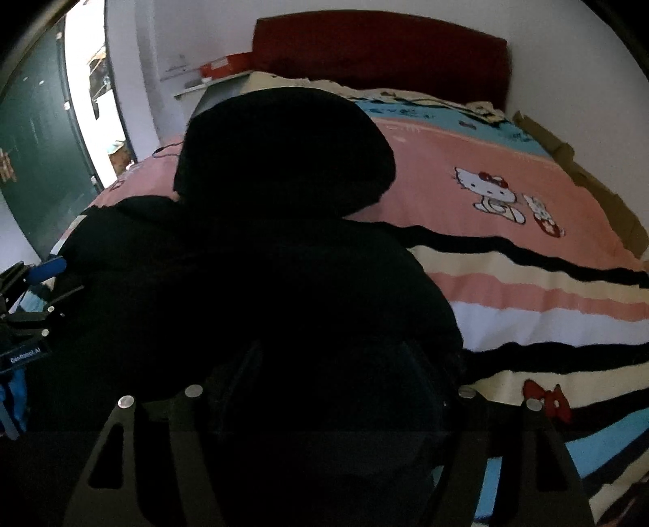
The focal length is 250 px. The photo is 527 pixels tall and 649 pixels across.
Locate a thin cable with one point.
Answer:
(156, 155)

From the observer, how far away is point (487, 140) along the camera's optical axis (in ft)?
2.113

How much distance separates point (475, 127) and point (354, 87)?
0.685m

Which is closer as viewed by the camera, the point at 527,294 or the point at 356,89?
the point at 527,294

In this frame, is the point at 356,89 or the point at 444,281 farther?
the point at 356,89

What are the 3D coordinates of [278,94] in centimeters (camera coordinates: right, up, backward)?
(-7.3, 25.5, -27.9)

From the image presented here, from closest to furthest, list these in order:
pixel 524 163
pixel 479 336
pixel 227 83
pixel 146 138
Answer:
pixel 479 336, pixel 524 163, pixel 146 138, pixel 227 83

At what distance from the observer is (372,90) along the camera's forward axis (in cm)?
100.0

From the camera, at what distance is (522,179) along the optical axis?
463 millimetres

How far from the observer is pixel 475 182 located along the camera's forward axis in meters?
0.440

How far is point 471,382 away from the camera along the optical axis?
0.598 ft

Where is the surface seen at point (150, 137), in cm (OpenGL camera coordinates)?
(-93.0, 71.8, -89.5)

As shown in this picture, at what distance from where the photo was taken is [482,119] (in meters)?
0.774

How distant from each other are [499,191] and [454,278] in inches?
12.52

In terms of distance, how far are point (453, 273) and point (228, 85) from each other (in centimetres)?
151.7

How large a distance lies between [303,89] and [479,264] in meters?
0.342

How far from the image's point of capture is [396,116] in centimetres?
72.3

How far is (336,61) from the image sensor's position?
95.0 cm
